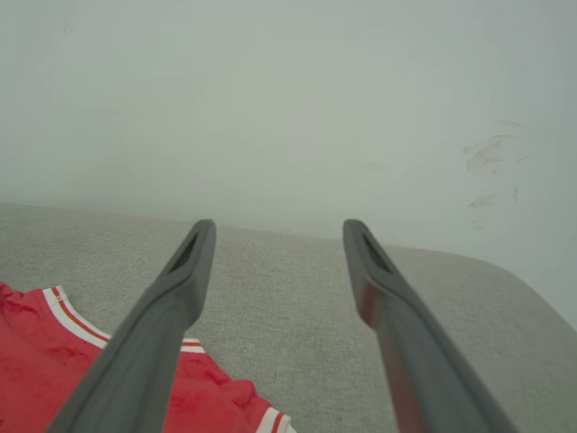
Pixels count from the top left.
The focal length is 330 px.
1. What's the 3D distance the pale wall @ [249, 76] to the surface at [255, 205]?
Estimated: 235mm.
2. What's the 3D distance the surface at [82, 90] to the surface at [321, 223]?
Estimated: 509mm.
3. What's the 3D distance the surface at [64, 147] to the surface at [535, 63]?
Estimated: 851mm.
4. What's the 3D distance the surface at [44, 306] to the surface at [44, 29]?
Estimated: 522mm.
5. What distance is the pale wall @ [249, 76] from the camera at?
I'd say 534mm.
